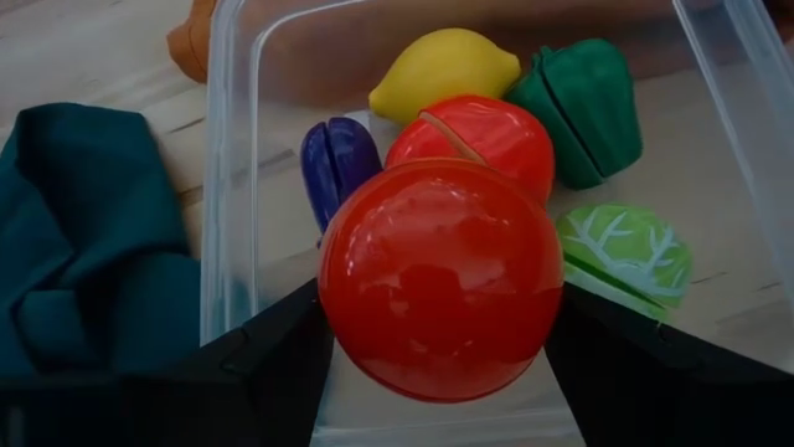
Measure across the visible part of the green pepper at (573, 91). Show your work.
Real size ≈ 5.5 cm
Edges: (544, 47), (625, 168)
Apparent size = √((625 - 544)² + (168 - 47)²) = 146 px
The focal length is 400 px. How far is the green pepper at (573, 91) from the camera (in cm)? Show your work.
Distance from the camera = focal length · real size / apparent size = 400 · 5.5 / 146 = 15.1 cm
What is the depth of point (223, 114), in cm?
12.9
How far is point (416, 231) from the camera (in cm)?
7.5
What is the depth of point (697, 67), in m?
0.186
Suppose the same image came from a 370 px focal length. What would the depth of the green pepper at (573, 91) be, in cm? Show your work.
Distance from the camera = focal length · real size / apparent size = 370 · 5.5 / 146 = 13.9 cm
